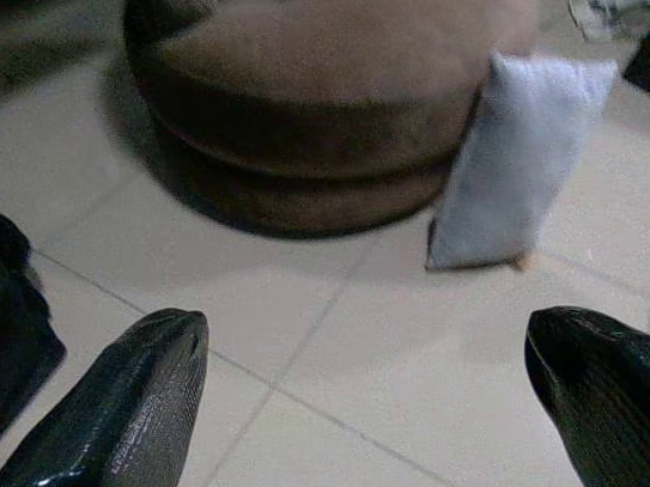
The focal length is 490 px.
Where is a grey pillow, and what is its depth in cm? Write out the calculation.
Pixel: (515, 162)
Edges: (479, 266), (557, 59)
Apparent span = √((557 - 479)² + (266 - 59)²) = 221 px
Physical span ≈ 39.2 cm
Distance from the camera = focal length · physical span / apparent span = 490 · 39.2 / 221 = 86.9 cm
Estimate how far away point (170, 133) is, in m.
0.960
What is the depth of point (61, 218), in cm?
102.2
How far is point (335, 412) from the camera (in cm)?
81.6
